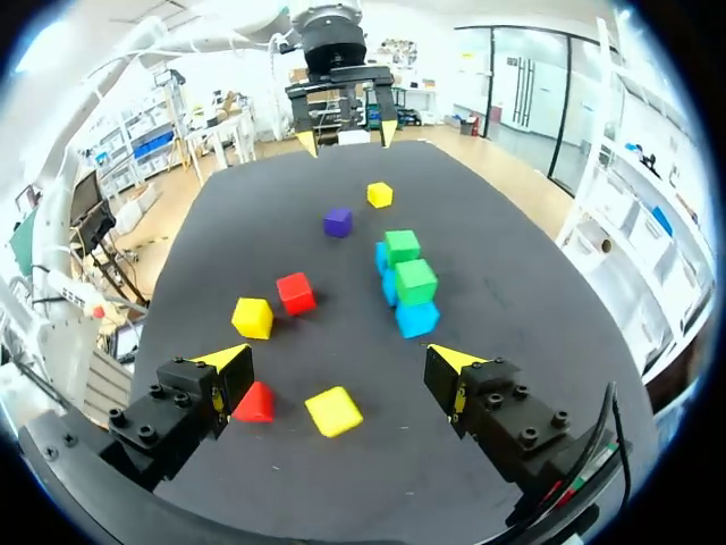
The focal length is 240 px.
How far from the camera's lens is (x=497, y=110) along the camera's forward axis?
3.055m

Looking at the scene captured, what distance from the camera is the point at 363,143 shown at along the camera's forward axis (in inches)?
25.67

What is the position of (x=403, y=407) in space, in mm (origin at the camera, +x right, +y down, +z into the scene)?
(49, 124, 177)

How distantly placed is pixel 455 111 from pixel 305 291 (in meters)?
5.470

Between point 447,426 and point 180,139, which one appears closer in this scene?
point 447,426

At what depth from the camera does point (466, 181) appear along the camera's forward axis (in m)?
0.471

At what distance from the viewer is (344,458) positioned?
14.7 cm

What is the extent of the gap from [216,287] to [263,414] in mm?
190

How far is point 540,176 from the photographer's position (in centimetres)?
240.1

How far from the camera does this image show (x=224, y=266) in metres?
0.312

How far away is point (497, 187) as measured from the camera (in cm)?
204.3

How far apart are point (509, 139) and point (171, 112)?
5.787m

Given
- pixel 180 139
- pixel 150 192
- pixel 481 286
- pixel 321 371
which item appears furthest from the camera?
pixel 180 139

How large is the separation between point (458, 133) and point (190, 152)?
4692 mm

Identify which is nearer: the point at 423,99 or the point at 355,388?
the point at 355,388

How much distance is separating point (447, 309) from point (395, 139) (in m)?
3.480

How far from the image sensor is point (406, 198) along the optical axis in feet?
1.365

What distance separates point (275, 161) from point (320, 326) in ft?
1.686

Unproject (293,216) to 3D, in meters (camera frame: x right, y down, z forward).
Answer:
(-0.090, -0.080, 0.390)

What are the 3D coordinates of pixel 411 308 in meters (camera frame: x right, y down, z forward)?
(0.060, 0.041, 0.215)

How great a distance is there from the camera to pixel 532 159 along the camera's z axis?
2676 millimetres

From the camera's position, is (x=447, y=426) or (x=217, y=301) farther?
(x=217, y=301)

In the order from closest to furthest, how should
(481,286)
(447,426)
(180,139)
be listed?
(447,426) → (481,286) → (180,139)
